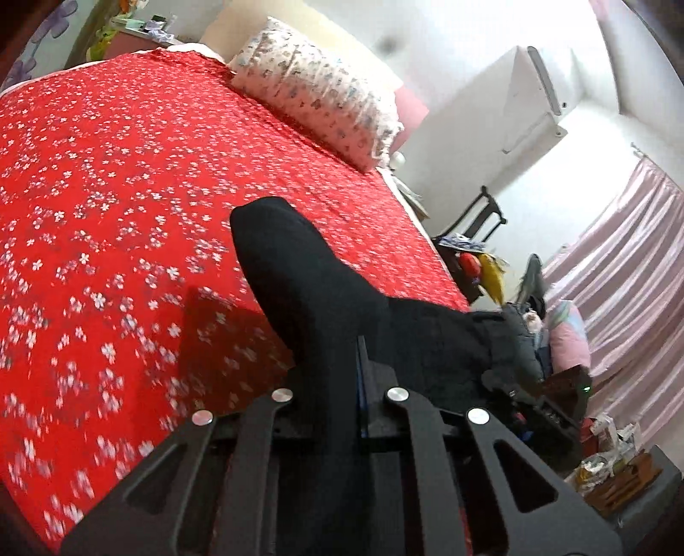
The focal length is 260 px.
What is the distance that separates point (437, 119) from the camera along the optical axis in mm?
1609

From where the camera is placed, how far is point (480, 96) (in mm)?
1493

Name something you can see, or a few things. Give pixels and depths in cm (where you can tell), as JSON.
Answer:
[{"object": "black pants", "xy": [324, 299], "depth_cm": 13.8}, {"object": "dark chair", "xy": [490, 207], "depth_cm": 172.3}, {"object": "pink curtain", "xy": [619, 265]}, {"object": "flowered pillow", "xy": [316, 94], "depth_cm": 75.7}, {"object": "red flowered bedspread", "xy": [107, 180]}]

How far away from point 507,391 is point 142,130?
56.2 cm

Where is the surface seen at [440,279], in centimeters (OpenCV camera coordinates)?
(32.1, -0.4, 80.9)

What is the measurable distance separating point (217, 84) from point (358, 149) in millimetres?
599

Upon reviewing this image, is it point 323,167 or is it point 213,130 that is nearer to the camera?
point 213,130

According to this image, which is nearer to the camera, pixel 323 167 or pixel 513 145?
pixel 323 167

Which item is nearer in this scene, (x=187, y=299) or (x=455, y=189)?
(x=187, y=299)

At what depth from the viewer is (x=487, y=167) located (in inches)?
78.38

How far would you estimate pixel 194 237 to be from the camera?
22.6 cm

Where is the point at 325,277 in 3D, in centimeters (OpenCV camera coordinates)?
(-0.9, -0.2, 15.0)

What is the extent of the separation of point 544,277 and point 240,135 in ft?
6.814

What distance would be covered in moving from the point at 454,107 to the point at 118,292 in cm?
220.0

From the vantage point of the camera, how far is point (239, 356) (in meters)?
0.187

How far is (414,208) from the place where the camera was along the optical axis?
1.791 m

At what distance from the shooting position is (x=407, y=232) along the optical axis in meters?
0.904

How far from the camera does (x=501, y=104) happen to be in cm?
155.5
